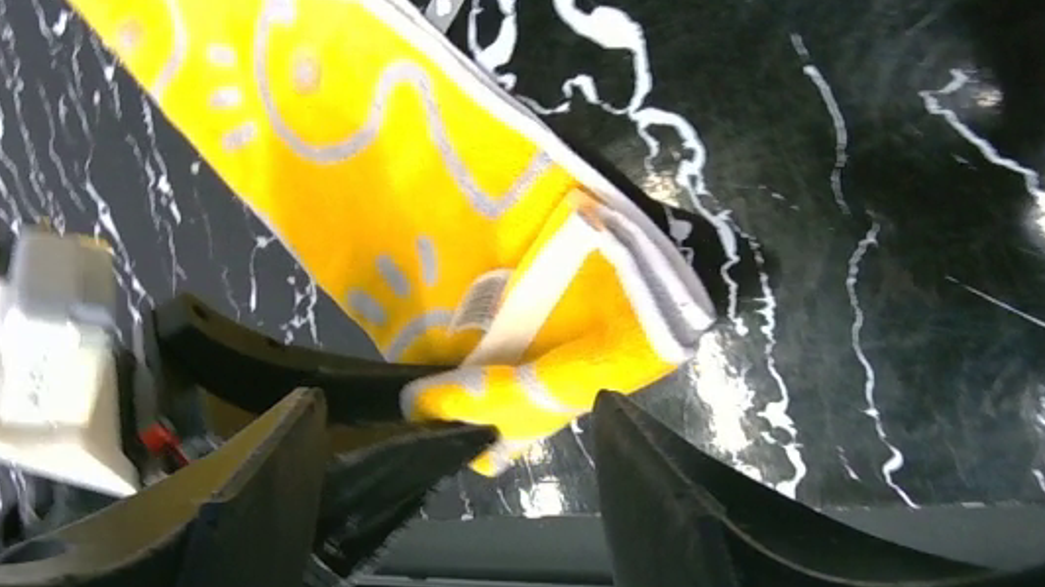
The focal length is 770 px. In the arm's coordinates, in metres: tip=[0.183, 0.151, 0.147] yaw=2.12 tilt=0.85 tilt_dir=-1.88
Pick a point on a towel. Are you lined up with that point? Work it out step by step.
Towel: pixel (486, 258)
Where the gripper would land, going straight down: (683, 290)
Offset right in the image ≈ -0.080 m
Offset up in the image ≈ 0.000 m
Image right, in the arm's axes = (cos(yaw), sin(yaw)) = (cos(2.12), sin(2.12)) = (-0.522, 0.853)
Image up, in the arm's axes = (-sin(yaw), cos(yaw)) = (-0.853, -0.522)
Move = offset right × image right + offset up × image up = -0.080 × (-0.522, 0.853) + 0.000 × (-0.853, -0.522) = (0.042, -0.068) m
Target = tip + move = (0.183, 0.151) + (0.042, -0.068) = (0.225, 0.083) m
Length of the move = √(0.042² + (-0.068)²) = 0.080 m
Lined up (within 0.02 m)? 0.080 ≥ 0.02, so no
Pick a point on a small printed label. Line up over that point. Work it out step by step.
Small printed label: pixel (482, 301)
Where the gripper would land, going straight down: (683, 290)
Offset right in the image ≈ -0.080 m
Offset up in the image ≈ -0.017 m
Image right, in the arm's axes = (cos(yaw), sin(yaw)) = (cos(2.12), sin(2.12)) = (-0.522, 0.853)
Image up, in the arm's axes = (-sin(yaw), cos(yaw)) = (-0.853, -0.522)
Move = offset right × image right + offset up × image up = -0.080 × (-0.522, 0.853) + (-0.017) × (-0.853, -0.522) = (0.056, -0.059) m
Target = tip + move = (0.183, 0.151) + (0.056, -0.059) = (0.239, 0.092) m
Length of the move = √(0.056² + (-0.059)²) = 0.081 m
Lined up before moving (within 0.02 m)? 0.081 ≥ 0.02, so no
